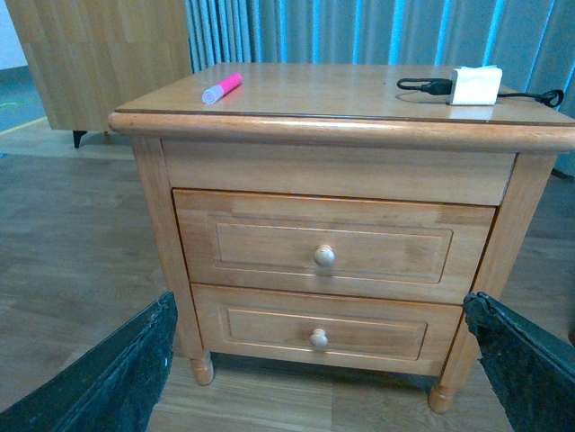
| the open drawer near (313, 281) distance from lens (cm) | not in view |
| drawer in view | yes |
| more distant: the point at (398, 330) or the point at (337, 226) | point at (398, 330) |
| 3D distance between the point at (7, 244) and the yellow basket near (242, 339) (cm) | not in this picture |
